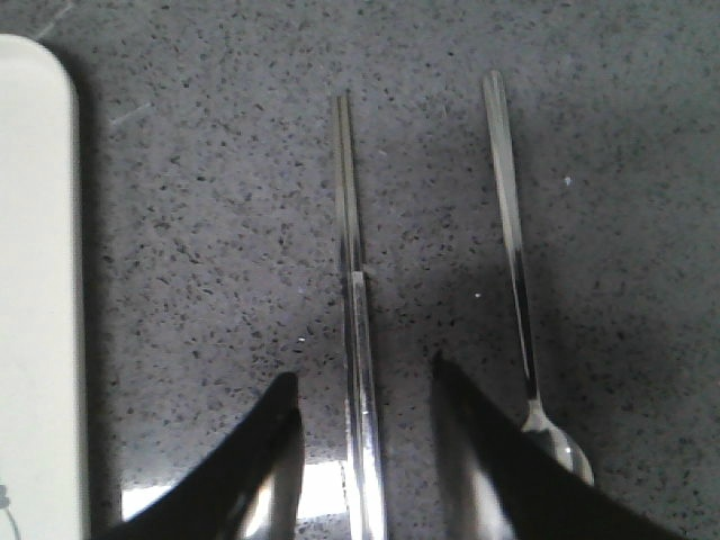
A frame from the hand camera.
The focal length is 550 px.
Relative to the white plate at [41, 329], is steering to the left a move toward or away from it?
Toward
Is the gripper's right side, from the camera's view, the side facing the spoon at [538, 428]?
Yes
